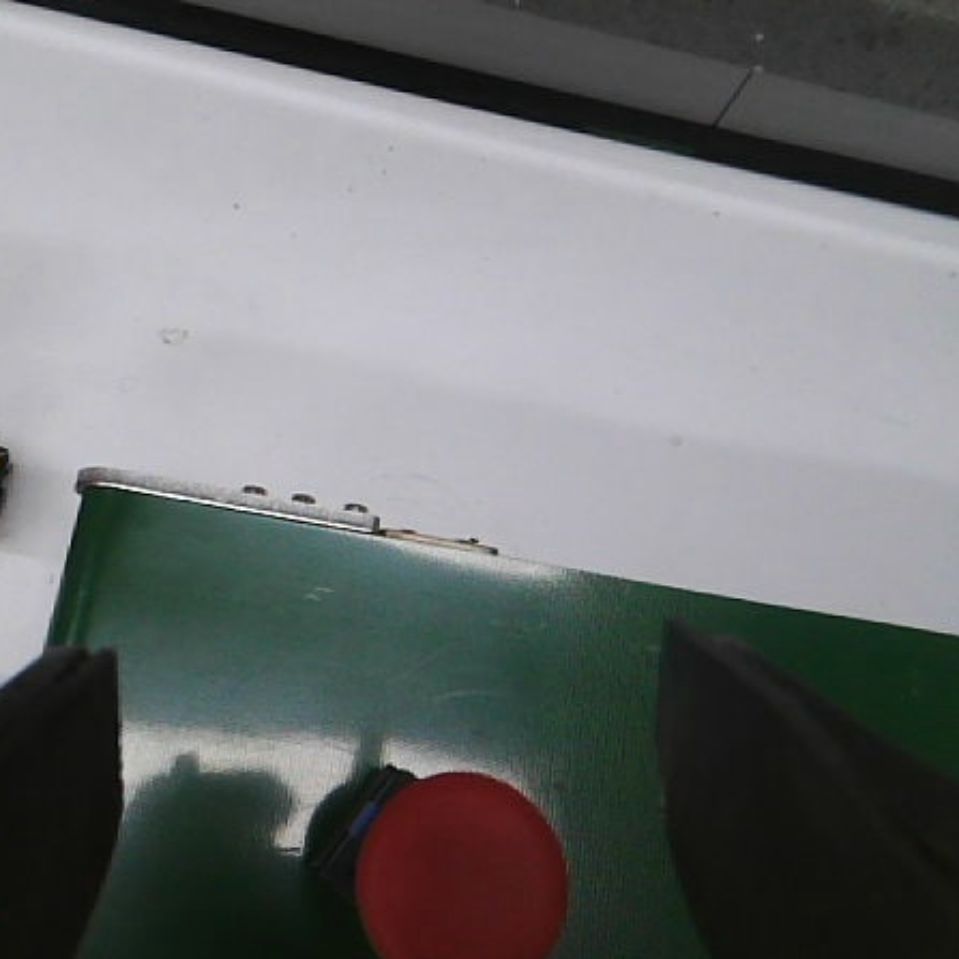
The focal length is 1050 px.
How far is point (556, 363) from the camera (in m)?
0.376
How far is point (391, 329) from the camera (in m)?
0.372
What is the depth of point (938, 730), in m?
0.282
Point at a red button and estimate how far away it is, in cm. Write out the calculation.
Pixel: (458, 880)
Endpoints: (368, 938), (535, 804)
Apparent size = √((535 - 368)² + (938 - 804)²) = 214 px
True size ≈ 3.5 cm
Distance from the camera = focal length · true size / apparent size = 1050 · 3.5 / 214 = 17.2 cm
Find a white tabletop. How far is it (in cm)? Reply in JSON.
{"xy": [453, 279], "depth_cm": 38.1}
